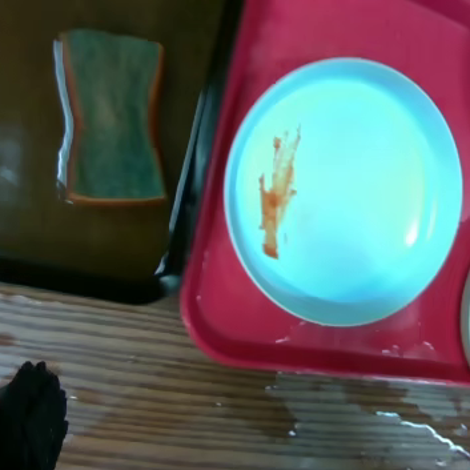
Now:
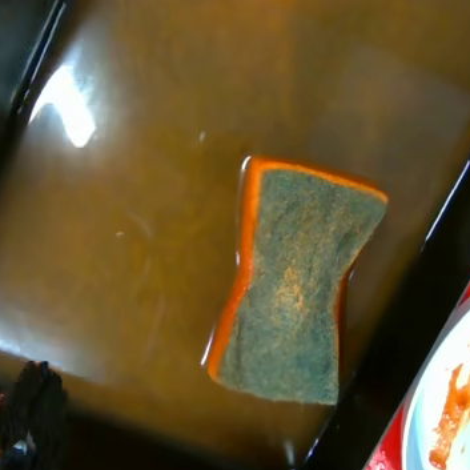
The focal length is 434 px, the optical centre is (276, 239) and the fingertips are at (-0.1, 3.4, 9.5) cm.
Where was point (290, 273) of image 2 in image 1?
[102, 104]
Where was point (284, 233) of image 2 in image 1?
[90, 75]
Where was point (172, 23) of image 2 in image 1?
out of view
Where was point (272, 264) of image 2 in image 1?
[89, 99]
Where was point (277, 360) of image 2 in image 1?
[111, 168]
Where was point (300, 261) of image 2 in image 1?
[107, 94]
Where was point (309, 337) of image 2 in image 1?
[130, 149]
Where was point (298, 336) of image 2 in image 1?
[121, 148]
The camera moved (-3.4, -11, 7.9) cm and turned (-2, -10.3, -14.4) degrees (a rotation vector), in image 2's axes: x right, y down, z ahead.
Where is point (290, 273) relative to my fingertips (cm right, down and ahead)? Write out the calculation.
Same point in image 1: (102, 104)
Lens distortion: small
Corrected for the turn = (102, 104) rotated by (2, 10.3, 14.4) degrees = (224, 66)
Disparity in y = 66 − 273 = -207 px
Pixels from centre = 66 − 239 = -173 px
Depth = (focal length × move down − pixels from centre × move ahead) ÷ disparity = (434 × (-11) − (-173) × 7.9) ÷ (-207) = (-4774 − (-1366.7)) ÷ (-207) = -3407.3 ÷ (-207) = 16.5 cm
Right of the camera = (x − centre x) × depth ÷ focal length = (290 − 276) × 16.5 ÷ 434 = 0.5 cm
Down from the camera = (y − centre y) × depth ÷ focal length = (273 − 239) × 16.5 ÷ 434 = 1.3 cm
Offset = (right, down, depth) − fingertips = (0.5, 1.3, 16.5) − (-0.1, 3.4, 9.5) = (0.6, -2.1, 7.0) cm
Is that point where the fingertips would close? no
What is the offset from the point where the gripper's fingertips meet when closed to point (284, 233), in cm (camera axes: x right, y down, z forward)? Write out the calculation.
Same point in image 1: (90, 75)
Lens distortion: small
Corrected for the turn = (90, 75) rotated by (2, 10.3, 14.4) degrees = (220, 36)
Disparity in y = 36 − 233 = -197 px
Pixels from centre = 36 − 239 = -203 px
Depth = (focal length × move down − pixels from centre × move ahead) ÷ disparity = (434 × (-11) − (-203) × 7.9) ÷ (-197) = (-4774 − (-1603.7)) ÷ (-197) = -3170.3 ÷ (-197) = 16.1 cm
Right of the camera = (x − centre x) × depth ÷ focal length = (284 − 276) × 16.1 ÷ 434 = 0.3 cm
Down from the camera = (y − centre y) × depth ÷ focal length = (233 − 239) × 16.1 ÷ 434 = -0.2 cm
Offset = (right, down, depth) − fingertips = (0.3, -0.2, 16.1) − (-0.1, 3.4, 9.5) = (0.4, -3.6, 6.6) cm
Is that point where the fingertips would close? no
